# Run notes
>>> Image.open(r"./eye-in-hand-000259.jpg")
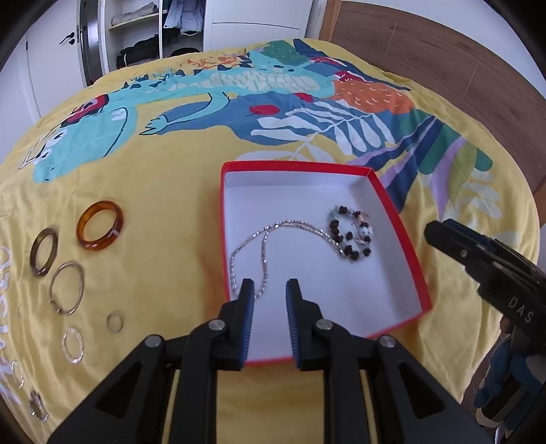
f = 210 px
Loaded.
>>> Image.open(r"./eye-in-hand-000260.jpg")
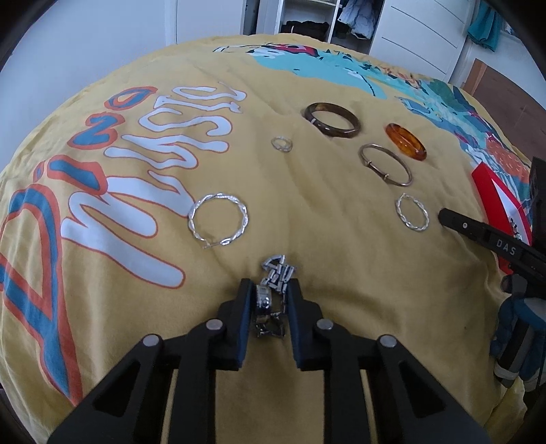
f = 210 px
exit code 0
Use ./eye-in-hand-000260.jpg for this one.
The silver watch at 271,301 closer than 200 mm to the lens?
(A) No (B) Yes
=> (B)
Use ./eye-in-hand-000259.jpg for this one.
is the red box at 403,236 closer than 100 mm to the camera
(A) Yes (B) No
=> (B)
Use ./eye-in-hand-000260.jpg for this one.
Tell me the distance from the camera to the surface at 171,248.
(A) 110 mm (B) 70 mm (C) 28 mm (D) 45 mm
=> (A)
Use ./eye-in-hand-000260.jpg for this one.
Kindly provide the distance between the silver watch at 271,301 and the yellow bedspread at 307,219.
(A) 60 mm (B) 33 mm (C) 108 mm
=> (A)
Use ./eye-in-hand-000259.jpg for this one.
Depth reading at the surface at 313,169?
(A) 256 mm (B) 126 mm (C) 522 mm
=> (A)
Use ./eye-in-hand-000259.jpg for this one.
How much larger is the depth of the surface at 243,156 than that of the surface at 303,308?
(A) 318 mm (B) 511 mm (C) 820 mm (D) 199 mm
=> (D)
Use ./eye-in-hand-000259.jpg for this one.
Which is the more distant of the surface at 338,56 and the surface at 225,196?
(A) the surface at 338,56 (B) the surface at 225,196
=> (A)
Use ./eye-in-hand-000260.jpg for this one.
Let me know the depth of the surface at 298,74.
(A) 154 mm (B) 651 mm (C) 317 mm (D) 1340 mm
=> (C)
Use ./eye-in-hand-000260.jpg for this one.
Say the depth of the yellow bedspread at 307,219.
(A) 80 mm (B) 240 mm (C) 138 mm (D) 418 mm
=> (C)
